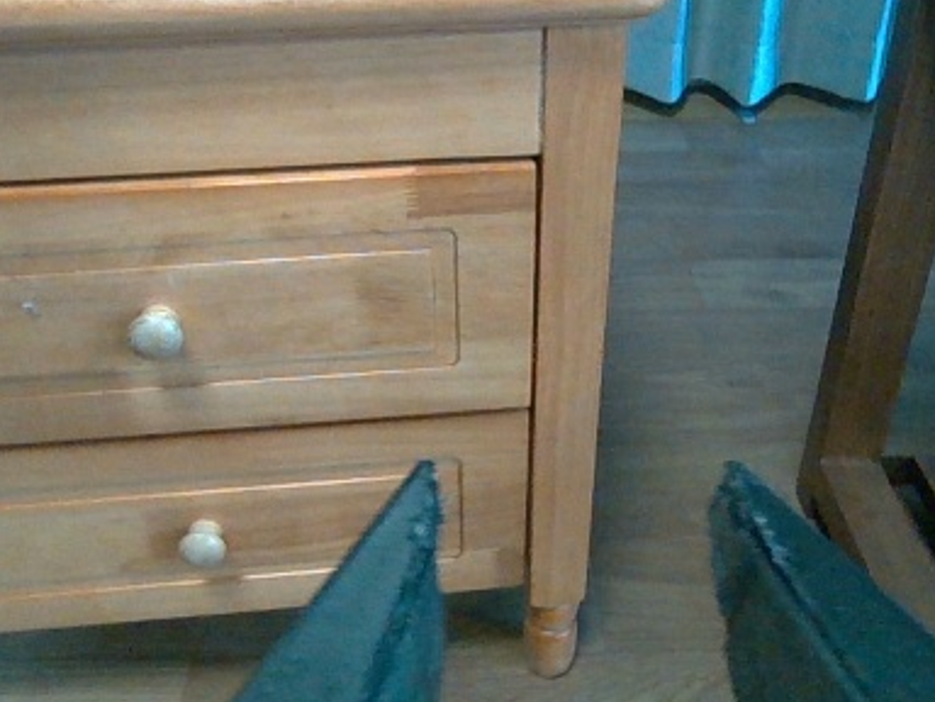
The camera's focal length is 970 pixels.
end effector to the round knob @ (154, 332) axial	30 cm
L/R of the round knob @ (154, 332) w.r.t. gripper	Left
